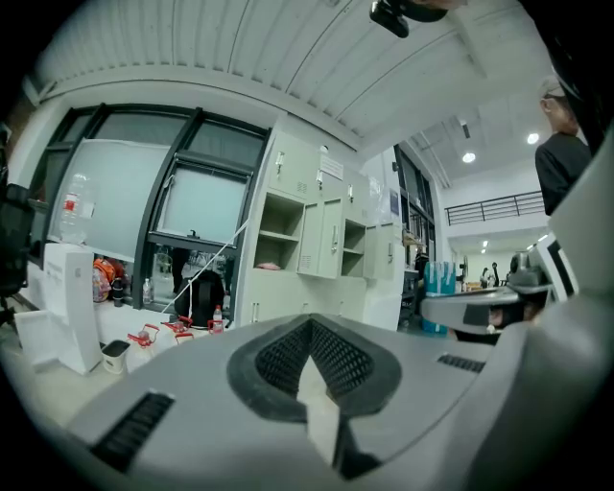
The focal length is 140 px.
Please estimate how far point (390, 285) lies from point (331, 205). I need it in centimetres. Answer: It comes to 93.7 centimetres.
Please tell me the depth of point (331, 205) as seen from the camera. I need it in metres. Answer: The camera is 0.762 metres from point (331, 205).
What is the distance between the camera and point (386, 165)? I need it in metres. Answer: 2.281 metres from the camera.
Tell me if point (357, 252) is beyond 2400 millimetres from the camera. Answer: No
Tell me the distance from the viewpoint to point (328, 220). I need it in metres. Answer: Looks like 0.756 metres.
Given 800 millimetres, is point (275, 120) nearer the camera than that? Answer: No
